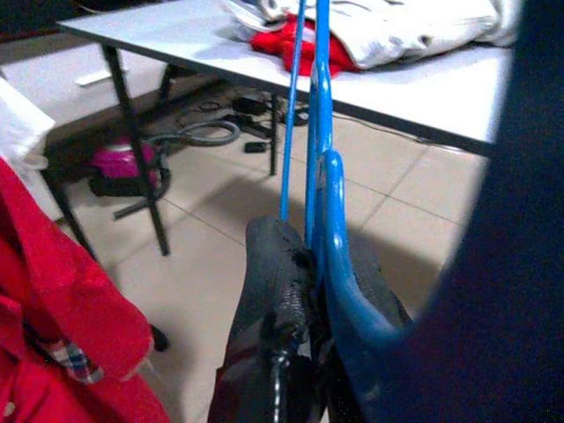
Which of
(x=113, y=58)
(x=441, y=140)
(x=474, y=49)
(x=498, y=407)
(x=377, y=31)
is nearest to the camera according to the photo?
(x=498, y=407)

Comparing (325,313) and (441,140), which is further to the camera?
(441,140)

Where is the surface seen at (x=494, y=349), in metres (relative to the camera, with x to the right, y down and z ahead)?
(0.030, 0.020, 0.050)

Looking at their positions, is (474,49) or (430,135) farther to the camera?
(474,49)

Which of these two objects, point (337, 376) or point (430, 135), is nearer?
point (337, 376)

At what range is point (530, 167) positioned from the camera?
0.158ft

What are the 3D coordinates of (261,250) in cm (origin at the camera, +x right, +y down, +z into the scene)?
(-0.5, 1.0, 7.9)

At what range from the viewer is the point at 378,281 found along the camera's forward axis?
0.233 ft

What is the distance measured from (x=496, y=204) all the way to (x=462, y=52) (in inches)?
23.23

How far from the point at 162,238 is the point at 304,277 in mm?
1097

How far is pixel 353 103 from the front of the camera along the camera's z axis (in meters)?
0.38

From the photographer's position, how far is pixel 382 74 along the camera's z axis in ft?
1.49

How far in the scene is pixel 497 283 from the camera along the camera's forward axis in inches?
1.98

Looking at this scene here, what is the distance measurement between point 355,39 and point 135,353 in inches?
17.35

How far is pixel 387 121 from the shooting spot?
0.36 meters

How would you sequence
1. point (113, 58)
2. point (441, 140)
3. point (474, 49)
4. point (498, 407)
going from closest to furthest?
point (498, 407), point (441, 140), point (474, 49), point (113, 58)

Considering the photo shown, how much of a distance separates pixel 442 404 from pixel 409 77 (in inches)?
18.33

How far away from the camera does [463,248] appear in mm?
54

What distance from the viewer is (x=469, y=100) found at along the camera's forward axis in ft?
1.30

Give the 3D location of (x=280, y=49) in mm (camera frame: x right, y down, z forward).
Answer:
(-3, -215, 487)

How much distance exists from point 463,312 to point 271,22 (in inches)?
22.10

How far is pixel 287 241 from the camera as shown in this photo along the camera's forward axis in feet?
0.26

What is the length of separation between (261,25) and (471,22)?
0.29 m
